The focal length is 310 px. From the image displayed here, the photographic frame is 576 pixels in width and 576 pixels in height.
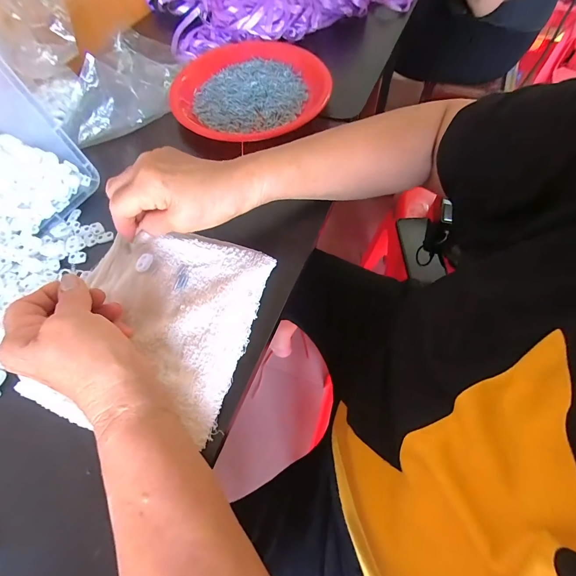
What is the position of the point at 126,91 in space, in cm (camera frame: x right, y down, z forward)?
(-21.7, -26.4, 41.2)

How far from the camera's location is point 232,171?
0.886 feet

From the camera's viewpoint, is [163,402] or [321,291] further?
[321,291]

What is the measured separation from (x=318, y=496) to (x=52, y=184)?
0.557 meters

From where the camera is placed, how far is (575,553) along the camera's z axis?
0.119 metres

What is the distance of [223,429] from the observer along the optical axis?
255 millimetres

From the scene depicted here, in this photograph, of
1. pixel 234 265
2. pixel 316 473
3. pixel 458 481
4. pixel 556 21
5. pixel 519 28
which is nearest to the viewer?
pixel 458 481

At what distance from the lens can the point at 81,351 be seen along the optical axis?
20.0 cm

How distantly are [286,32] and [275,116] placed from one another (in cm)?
21.2

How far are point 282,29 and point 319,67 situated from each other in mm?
118

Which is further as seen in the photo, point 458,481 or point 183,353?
point 183,353

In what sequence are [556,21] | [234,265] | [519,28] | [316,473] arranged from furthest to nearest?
[556,21] > [519,28] > [316,473] > [234,265]

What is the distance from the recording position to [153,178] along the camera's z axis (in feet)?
0.789

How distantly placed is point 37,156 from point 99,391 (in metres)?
0.333

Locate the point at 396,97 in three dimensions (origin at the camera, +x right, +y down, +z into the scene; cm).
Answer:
(41.5, -72.8, 117.4)

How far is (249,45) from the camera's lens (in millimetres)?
480

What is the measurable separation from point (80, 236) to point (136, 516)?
0.298m

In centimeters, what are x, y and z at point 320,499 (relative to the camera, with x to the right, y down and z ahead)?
(4.9, 32.1, 46.4)

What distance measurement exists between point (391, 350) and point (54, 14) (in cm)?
63.6

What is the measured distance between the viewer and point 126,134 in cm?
44.3

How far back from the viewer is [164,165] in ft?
0.822

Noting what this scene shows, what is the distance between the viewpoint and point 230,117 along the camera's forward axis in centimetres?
43.7

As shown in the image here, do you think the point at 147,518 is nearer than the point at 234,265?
Yes
